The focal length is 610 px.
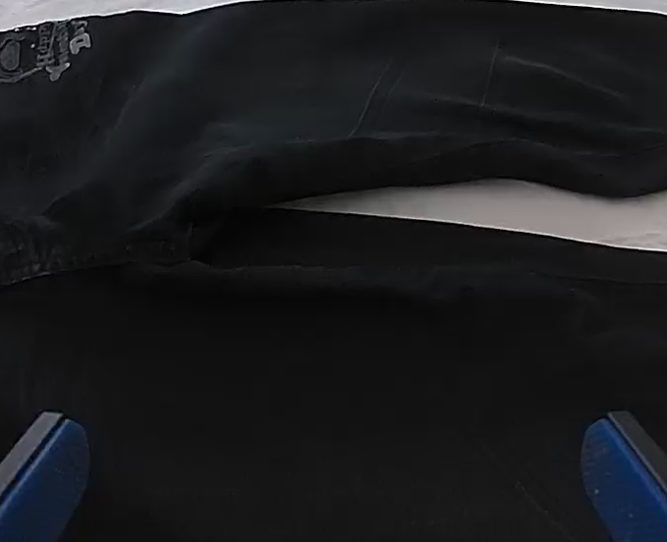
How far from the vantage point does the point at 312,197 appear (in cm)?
32.6

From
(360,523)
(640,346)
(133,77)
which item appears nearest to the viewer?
(360,523)

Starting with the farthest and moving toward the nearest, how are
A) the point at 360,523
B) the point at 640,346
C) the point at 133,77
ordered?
the point at 133,77
the point at 640,346
the point at 360,523

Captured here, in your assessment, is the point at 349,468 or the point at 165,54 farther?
the point at 165,54

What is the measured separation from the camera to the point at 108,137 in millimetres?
340

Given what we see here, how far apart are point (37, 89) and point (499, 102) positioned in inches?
12.35

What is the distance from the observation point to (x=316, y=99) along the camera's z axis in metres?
0.378

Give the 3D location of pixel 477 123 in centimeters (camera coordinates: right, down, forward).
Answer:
(9.3, -9.4, 37.4)

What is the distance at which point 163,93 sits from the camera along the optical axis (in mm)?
363

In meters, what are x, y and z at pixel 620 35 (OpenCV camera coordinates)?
(0.249, -0.200, 0.453)

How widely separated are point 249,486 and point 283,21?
325 millimetres

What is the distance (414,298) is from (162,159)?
0.513 ft

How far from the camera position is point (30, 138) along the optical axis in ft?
1.117

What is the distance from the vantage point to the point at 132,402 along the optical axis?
10.24 inches

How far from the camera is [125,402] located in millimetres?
260

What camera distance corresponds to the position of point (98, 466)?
244mm

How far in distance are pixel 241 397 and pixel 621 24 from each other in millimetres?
449

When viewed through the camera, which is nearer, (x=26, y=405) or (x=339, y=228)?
(x=26, y=405)

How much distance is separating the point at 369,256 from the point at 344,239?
0.016 metres

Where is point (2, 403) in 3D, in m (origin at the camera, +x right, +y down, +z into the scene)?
(-0.156, 0.064, 0.252)

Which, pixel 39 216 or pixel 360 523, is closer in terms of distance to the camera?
pixel 360 523

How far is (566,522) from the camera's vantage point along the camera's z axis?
24.1 centimetres

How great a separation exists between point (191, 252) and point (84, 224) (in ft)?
0.200
